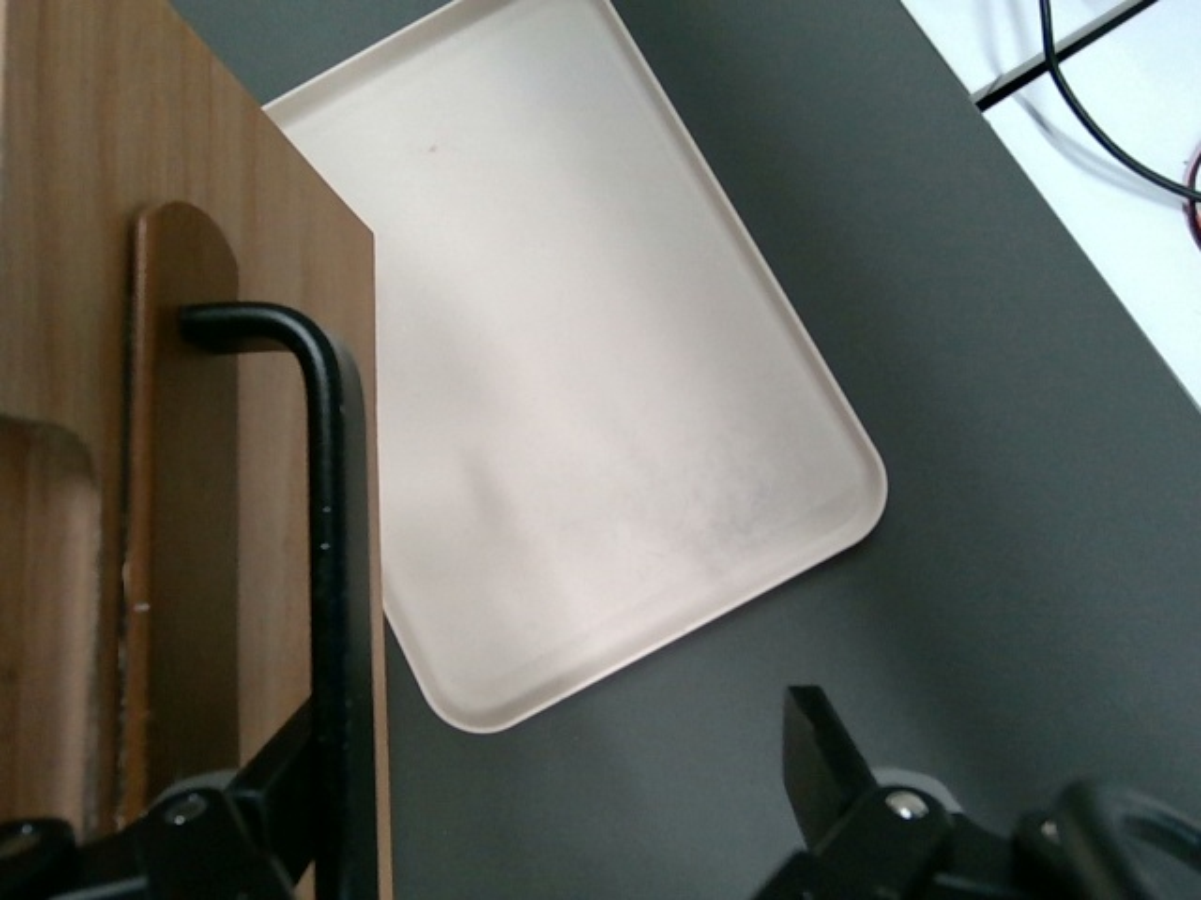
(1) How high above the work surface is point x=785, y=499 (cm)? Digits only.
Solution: 0.0
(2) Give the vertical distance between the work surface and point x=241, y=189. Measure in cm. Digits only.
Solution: 23.3
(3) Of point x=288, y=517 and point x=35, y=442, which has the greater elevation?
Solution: point x=35, y=442
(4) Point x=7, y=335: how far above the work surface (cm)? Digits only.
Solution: 29.0
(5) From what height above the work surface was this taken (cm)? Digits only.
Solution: 39.5
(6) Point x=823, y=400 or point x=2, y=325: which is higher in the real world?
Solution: point x=2, y=325
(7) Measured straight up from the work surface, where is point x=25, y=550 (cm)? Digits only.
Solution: 28.1
